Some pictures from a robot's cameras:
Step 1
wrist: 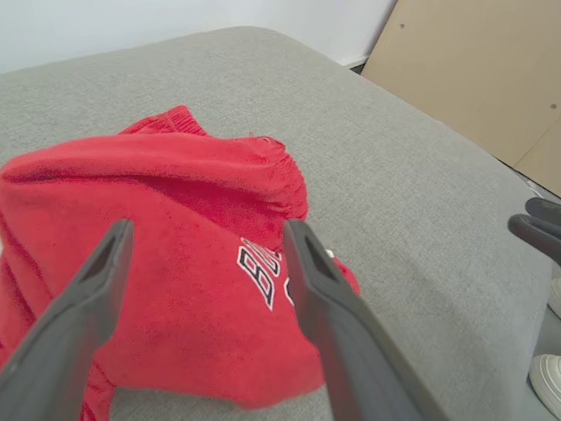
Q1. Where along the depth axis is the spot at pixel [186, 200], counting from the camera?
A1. In camera coordinates, the spot at pixel [186, 200] has a depth of 15.6 cm.

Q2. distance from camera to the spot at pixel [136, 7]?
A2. From the viewpoint of this photo, the spot at pixel [136, 7] is 51.3 cm away.

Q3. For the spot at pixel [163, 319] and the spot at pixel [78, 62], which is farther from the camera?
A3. Out of the spot at pixel [163, 319] and the spot at pixel [78, 62], the one further from the camera is the spot at pixel [78, 62].

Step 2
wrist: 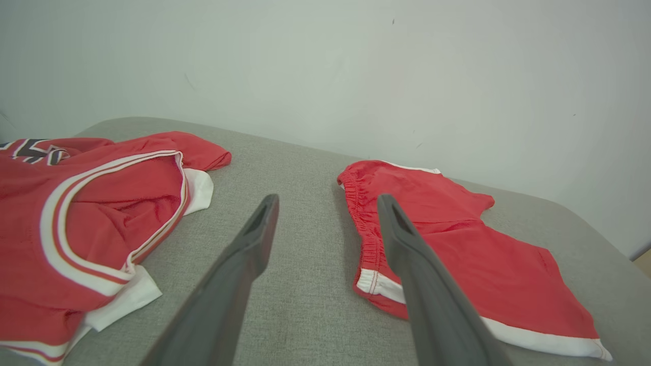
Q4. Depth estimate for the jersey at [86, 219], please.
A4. Measured from the camera, the jersey at [86, 219] is 19.5 cm away.

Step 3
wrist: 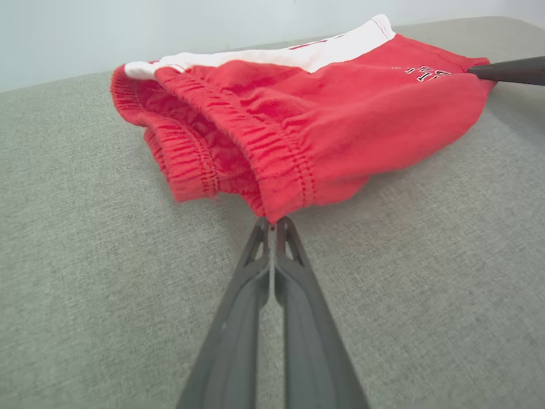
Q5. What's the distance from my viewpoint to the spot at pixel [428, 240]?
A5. The picture puts the spot at pixel [428, 240] at a depth of 14.9 cm.

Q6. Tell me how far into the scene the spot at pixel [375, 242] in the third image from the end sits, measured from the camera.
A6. Along the camera's viewing axis, the spot at pixel [375, 242] in the third image from the end is 30.4 cm out.

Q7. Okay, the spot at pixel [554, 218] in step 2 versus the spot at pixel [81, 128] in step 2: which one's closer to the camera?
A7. Between the spot at pixel [554, 218] in step 2 and the spot at pixel [81, 128] in step 2, the one that comes first in depth is the spot at pixel [554, 218] in step 2.

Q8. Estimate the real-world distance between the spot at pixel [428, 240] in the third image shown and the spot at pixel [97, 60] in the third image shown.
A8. distance from the spot at pixel [428, 240] in the third image shown to the spot at pixel [97, 60] in the third image shown is roughly 44.5 cm

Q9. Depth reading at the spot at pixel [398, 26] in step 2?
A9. From where the picture was taken, the spot at pixel [398, 26] in step 2 is about 49.3 cm away.

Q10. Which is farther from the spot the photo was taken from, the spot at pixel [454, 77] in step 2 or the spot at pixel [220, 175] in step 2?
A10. Depth comparison of the spot at pixel [454, 77] in step 2 and the spot at pixel [220, 175] in step 2: the farther is the spot at pixel [454, 77] in step 2.

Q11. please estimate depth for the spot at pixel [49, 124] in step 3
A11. The estimated depth of the spot at pixel [49, 124] in step 3 from the camera is 18.8 cm.

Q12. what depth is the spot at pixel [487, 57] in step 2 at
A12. Measured from the camera, the spot at pixel [487, 57] in step 2 is 53.2 cm away.

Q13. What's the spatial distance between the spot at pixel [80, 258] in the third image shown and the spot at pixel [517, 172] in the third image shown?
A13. Between the spot at pixel [80, 258] in the third image shown and the spot at pixel [517, 172] in the third image shown, the distance is 27.0 cm.

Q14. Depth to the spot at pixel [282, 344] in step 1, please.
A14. The range from the camera to the spot at pixel [282, 344] in step 1 is 15.9 cm.

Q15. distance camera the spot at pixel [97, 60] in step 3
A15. The depth at the spot at pixel [97, 60] in step 3 is 36.3 cm.

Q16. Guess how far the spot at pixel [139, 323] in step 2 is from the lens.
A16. The spot at pixel [139, 323] in step 2 appears at a camera distance of 17.2 cm.

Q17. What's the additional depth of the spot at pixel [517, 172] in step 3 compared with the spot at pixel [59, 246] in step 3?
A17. The distance from the camera to the spot at pixel [517, 172] in step 3 minus the distance to the spot at pixel [59, 246] in step 3 comes out to 5.5 cm.

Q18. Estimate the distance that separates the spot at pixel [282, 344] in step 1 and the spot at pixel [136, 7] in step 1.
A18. The Euclidean distance from the spot at pixel [282, 344] in step 1 to the spot at pixel [136, 7] in step 1 measures 54.5 cm.

